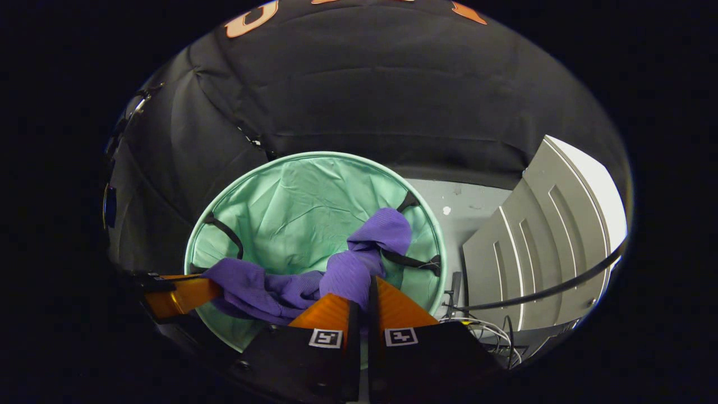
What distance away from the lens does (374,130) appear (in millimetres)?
720

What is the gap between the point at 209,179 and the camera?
636mm

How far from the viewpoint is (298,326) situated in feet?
0.239

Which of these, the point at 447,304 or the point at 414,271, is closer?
the point at 414,271

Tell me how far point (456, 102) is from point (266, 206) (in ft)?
2.497

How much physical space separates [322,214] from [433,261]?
29.6 centimetres

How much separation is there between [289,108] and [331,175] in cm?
59.1

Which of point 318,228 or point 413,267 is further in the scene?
point 318,228

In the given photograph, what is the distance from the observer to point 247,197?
0.308 meters

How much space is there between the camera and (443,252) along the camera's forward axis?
18.9 centimetres

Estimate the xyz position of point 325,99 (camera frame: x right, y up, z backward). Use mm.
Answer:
(-142, 498, -607)

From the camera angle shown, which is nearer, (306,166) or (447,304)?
(306,166)

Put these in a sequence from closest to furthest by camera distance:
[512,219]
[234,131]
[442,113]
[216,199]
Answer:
1. [216,199]
2. [512,219]
3. [442,113]
4. [234,131]

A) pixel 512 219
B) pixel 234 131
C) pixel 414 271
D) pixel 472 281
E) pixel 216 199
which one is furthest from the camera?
pixel 234 131

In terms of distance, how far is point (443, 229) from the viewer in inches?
28.26

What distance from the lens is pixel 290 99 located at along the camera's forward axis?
607 millimetres

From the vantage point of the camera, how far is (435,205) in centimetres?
79.6

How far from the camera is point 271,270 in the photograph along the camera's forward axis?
1.349 ft

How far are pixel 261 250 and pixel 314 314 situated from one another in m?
0.364

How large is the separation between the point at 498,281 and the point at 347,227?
0.439 meters

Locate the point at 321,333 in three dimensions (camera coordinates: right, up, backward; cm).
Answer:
(-1.9, -6.8, -6.3)

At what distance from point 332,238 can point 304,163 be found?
25.4 cm

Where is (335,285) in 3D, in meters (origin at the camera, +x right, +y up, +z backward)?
(-0.018, -0.066, -0.119)
